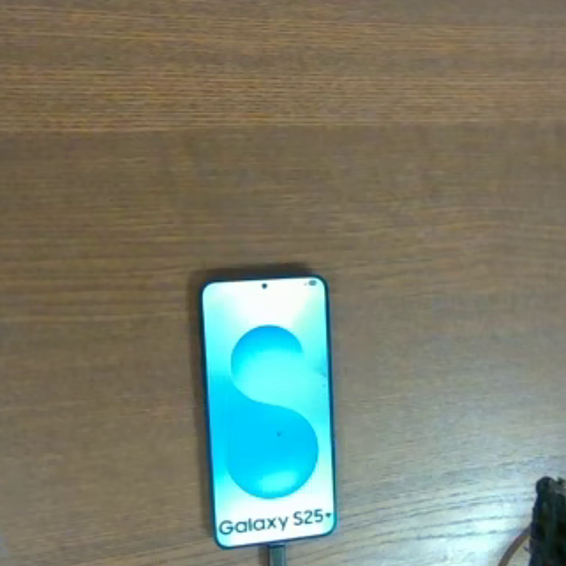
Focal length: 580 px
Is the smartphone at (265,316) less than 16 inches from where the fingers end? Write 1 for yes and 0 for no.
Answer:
1
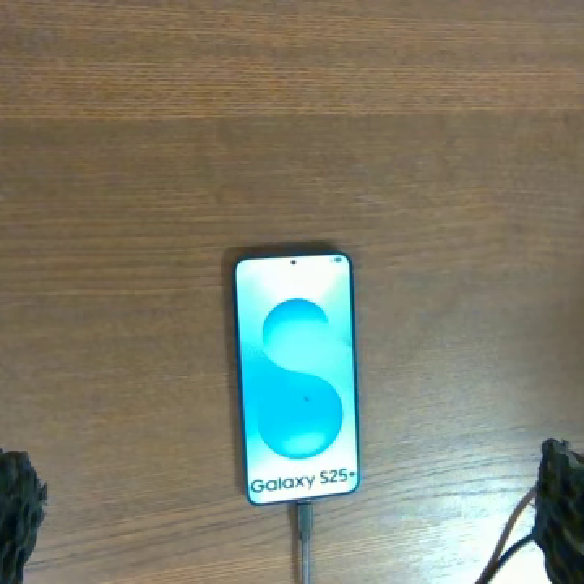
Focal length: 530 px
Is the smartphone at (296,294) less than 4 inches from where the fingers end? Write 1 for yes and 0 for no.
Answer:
0
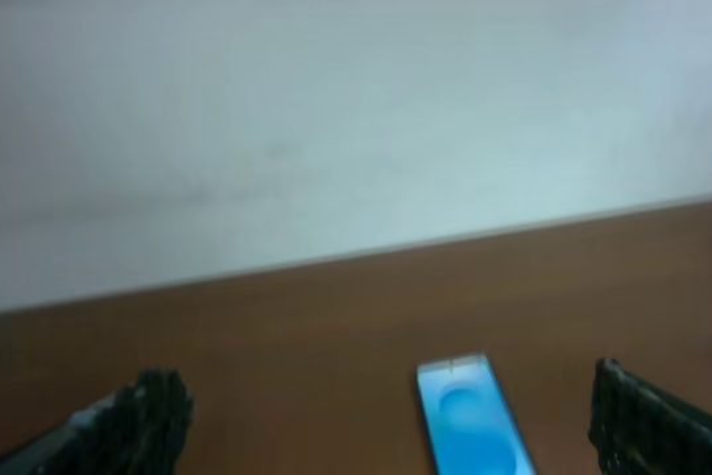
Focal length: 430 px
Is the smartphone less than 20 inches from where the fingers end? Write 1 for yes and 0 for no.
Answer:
1
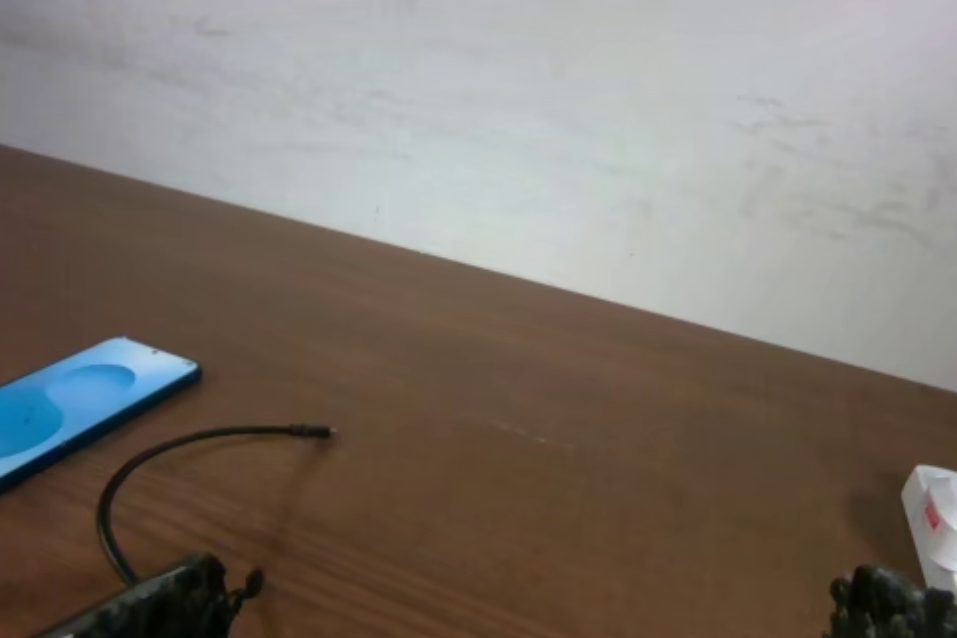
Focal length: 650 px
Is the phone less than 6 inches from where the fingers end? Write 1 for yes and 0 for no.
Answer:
0
